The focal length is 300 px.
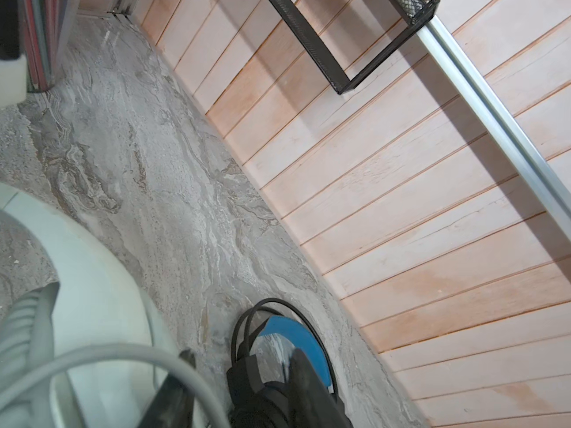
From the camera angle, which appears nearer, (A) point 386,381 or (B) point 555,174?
(B) point 555,174

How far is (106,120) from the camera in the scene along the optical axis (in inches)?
16.10

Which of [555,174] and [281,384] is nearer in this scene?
[281,384]

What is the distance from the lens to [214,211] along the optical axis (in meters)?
0.494

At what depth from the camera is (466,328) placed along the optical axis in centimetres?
62.6

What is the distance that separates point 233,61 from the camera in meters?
0.574

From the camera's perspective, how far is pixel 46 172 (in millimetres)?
314

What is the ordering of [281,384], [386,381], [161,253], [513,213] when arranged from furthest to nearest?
[386,381], [513,213], [161,253], [281,384]

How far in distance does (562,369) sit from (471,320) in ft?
0.453

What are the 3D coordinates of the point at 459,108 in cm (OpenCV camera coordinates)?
(26.1, -15.4, 49.6)

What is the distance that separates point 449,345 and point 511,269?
18.6 centimetres

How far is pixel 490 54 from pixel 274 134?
0.349m

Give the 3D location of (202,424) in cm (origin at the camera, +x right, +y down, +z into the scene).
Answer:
(-2.1, 4.7, 7.2)

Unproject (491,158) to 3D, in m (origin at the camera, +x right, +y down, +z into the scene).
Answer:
(0.309, -0.083, 0.509)

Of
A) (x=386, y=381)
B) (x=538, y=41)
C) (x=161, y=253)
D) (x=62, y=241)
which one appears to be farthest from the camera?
(x=386, y=381)

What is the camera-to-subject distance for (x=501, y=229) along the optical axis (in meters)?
0.543

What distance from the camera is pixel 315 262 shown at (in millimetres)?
682

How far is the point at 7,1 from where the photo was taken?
75 millimetres

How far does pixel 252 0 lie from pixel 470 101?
0.390 metres

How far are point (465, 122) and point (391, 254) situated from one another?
0.819 ft

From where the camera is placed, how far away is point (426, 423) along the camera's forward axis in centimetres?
68.9

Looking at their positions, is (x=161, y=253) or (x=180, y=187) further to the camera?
(x=180, y=187)

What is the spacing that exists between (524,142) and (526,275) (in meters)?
0.221
